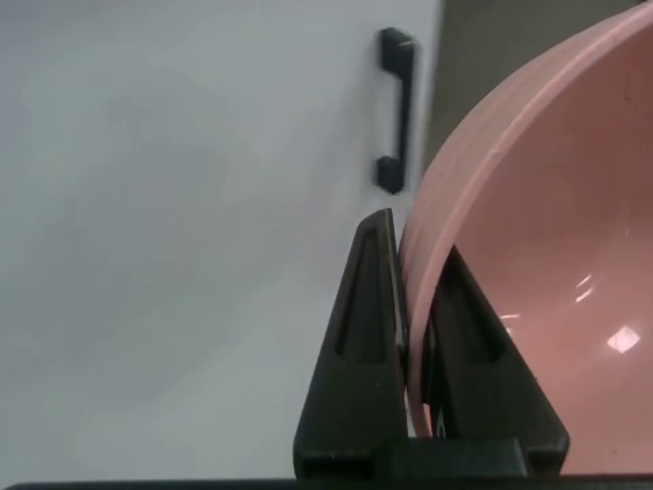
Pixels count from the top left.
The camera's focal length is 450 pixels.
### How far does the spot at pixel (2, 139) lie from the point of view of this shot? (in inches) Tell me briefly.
That's 6.9 inches.

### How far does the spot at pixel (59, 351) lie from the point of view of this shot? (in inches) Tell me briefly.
That's 9.8 inches.

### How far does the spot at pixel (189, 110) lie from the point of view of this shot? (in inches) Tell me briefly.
That's 8.2 inches.

